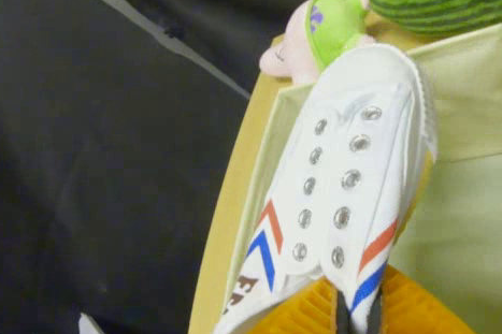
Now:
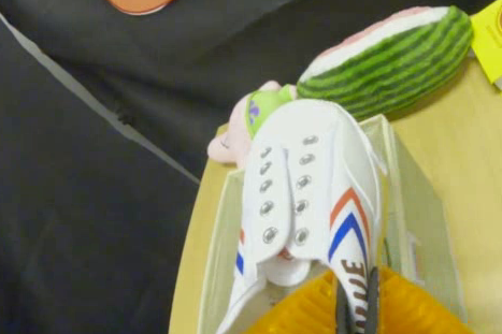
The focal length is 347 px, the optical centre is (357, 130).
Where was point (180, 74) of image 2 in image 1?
out of view
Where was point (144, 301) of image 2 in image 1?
[182, 229]
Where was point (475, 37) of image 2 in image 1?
out of view
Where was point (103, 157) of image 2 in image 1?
[146, 76]
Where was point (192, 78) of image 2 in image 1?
out of view
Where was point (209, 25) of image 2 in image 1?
out of view
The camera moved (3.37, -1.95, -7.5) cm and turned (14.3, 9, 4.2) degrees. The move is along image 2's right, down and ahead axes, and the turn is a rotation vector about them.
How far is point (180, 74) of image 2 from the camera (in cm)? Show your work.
In image 1: out of view, so can't triangulate
Estimated depth ≈ 72.9 cm
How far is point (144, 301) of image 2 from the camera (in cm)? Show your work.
In image 1: (182, 229)
Lens distortion: too large to triangulate
Estimated depth ≈ 65.2 cm
